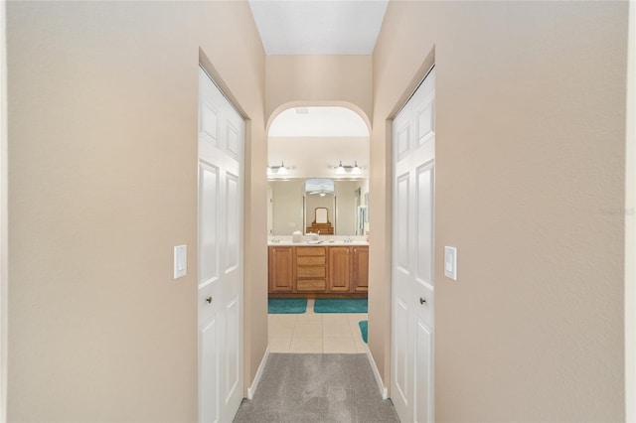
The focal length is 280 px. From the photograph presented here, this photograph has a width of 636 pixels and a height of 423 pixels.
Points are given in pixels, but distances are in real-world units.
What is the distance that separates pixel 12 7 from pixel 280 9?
184 centimetres

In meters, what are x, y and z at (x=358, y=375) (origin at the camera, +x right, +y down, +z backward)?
(0.34, 1.37, -2.31)

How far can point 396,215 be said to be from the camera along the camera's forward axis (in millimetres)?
1961

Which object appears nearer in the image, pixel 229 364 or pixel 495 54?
pixel 495 54

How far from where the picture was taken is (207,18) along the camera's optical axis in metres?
1.25

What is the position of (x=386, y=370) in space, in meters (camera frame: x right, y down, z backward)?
(0.50, 1.17, -2.03)

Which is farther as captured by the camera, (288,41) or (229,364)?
(288,41)

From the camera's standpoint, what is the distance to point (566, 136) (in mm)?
550

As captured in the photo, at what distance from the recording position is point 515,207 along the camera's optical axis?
0.69m

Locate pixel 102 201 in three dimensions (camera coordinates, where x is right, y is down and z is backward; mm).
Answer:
(-529, -26, -681)

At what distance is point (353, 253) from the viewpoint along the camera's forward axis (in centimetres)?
459

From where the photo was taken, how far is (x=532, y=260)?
0.64 metres

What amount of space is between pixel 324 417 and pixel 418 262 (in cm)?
123

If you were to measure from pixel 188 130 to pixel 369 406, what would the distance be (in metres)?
2.07

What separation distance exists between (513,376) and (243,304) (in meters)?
1.69

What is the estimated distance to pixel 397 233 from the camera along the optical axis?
1.91m

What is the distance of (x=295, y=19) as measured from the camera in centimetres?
205

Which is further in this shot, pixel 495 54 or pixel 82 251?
pixel 495 54

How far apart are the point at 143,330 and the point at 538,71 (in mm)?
1242

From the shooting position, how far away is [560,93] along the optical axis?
1.84 feet

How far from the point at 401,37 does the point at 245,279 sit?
187 cm

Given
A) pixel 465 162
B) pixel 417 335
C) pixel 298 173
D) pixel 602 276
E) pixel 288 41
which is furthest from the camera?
pixel 298 173

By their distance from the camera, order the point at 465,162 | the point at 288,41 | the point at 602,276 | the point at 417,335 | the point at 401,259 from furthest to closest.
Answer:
the point at 288,41 > the point at 401,259 > the point at 417,335 > the point at 465,162 > the point at 602,276
